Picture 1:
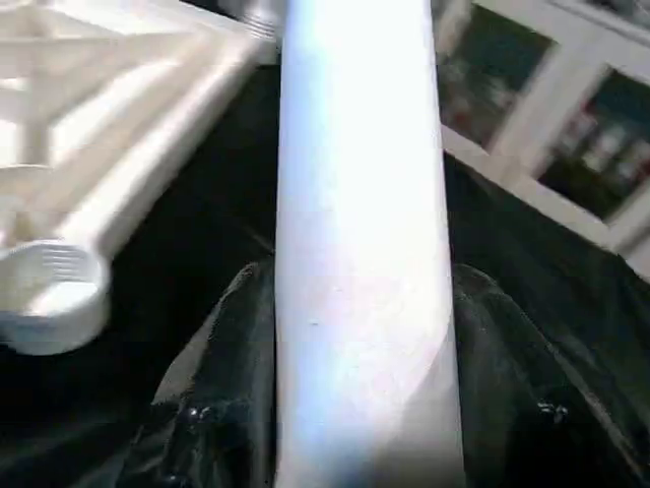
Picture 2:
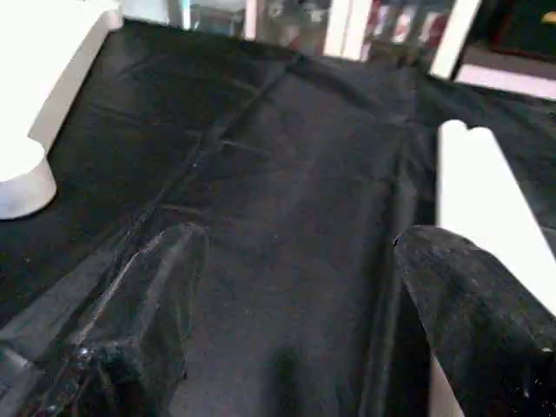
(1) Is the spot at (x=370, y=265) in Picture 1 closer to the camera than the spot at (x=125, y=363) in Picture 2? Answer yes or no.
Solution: No.
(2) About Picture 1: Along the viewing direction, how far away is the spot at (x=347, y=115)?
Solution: Around 9.9 cm.
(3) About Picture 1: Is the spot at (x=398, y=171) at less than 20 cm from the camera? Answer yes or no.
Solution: Yes.
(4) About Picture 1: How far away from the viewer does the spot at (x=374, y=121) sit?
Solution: Around 9.9 cm.
